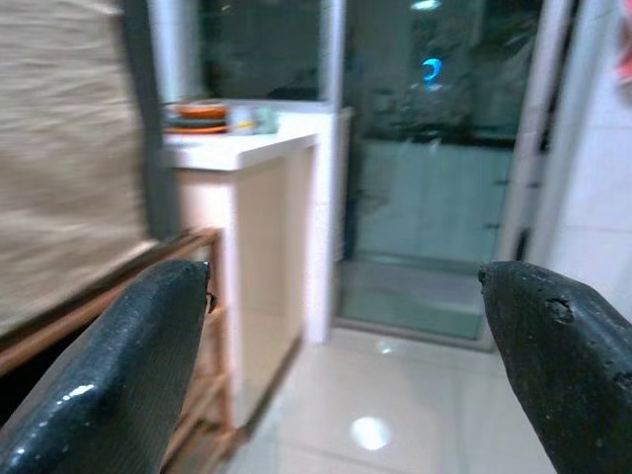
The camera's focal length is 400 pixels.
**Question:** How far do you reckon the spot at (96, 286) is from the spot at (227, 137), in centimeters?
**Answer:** 54.7 cm.

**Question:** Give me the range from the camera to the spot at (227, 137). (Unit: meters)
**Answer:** 1.018 m.

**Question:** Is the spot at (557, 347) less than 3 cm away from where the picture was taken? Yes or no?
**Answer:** No.

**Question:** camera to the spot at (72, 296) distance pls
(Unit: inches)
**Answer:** 21.3 in.

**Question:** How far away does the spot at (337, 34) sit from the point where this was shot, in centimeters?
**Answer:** 111.5 cm.

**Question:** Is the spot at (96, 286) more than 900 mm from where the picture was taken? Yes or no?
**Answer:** No.

